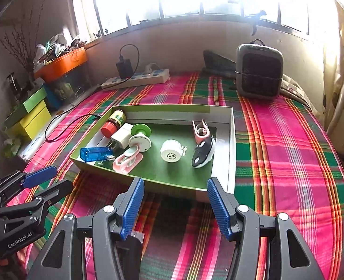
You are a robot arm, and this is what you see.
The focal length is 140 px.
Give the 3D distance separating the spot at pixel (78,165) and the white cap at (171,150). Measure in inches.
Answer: 6.2 in
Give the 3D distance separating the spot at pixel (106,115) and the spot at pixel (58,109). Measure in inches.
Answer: 17.8 in
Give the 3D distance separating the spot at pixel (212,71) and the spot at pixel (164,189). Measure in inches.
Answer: 17.4 in
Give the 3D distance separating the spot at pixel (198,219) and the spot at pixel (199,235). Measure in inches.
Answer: 0.8 in
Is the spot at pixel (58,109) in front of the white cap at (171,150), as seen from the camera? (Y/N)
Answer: N
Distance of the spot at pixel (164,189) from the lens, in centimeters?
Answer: 15.3 cm
